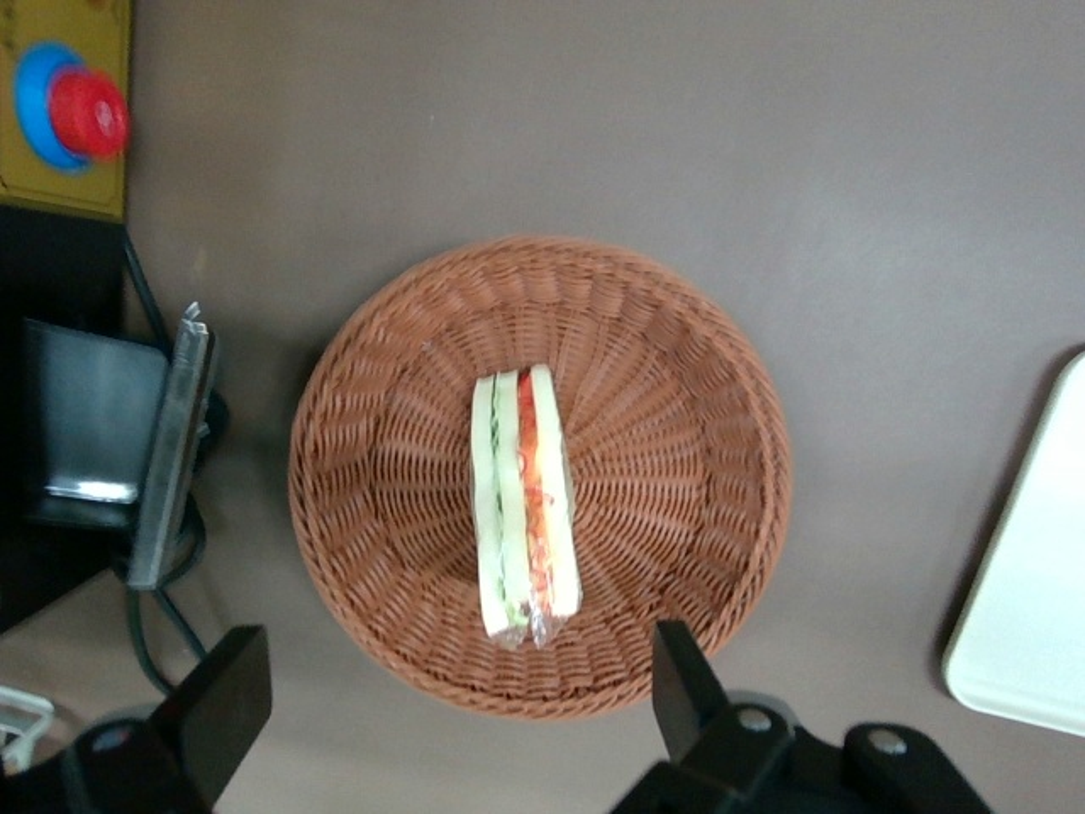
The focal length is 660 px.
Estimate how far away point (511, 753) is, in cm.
47.7
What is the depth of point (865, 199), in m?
0.402
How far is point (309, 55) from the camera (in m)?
0.390
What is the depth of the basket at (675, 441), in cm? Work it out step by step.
Actual span ~ 29.0 cm
Opposite edges: (290, 478), (789, 478)
Apparent span = 789 - 290 = 499 px
Depth = focal length * actual span / apparent span = 660 * 29.0 / 499 = 38.4 cm
